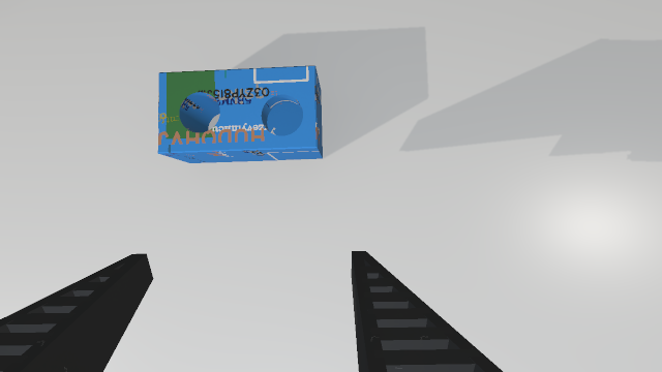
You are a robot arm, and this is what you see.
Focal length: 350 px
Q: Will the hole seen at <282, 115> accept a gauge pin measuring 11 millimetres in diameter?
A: yes
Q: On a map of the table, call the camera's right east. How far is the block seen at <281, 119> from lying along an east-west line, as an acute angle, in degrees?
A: 2°
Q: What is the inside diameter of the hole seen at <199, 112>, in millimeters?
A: 17 millimetres
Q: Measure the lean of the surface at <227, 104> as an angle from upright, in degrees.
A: 90°
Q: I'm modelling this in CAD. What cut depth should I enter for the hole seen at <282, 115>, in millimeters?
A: 10 millimetres
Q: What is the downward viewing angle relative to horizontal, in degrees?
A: 85°
